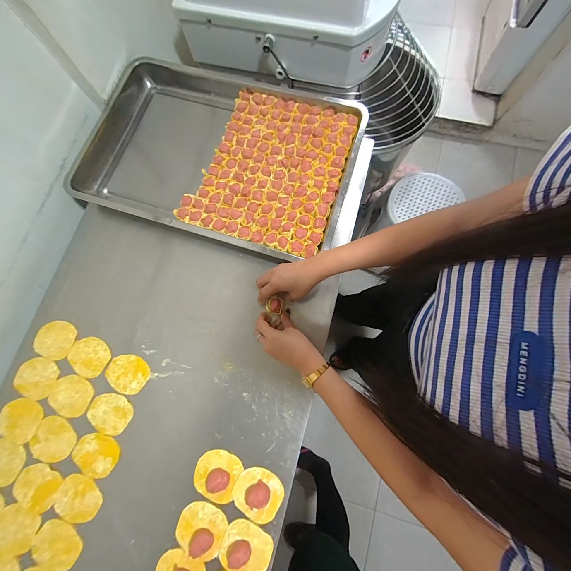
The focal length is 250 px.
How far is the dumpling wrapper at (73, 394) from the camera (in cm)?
50.0
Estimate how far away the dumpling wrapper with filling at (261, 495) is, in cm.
44.0
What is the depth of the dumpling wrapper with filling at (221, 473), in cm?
45.3
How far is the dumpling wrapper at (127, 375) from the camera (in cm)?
50.0
